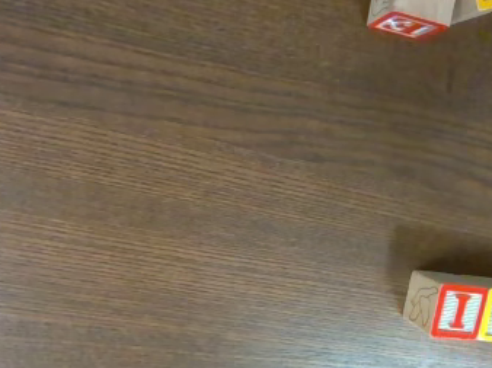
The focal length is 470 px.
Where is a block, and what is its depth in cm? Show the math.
Position in the image: (408, 10)
Opposite edges: (369, 13), (451, 13)
Size in pixels = 451 − 369 = 82 px
True size ≈ 3.9 cm
Distance from the camera = focal length × true size ÷ size in pixels = 470 × 3.9 ÷ 82 = 22.4 cm
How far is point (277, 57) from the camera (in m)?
0.229
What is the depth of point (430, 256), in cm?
27.3
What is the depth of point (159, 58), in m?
0.216
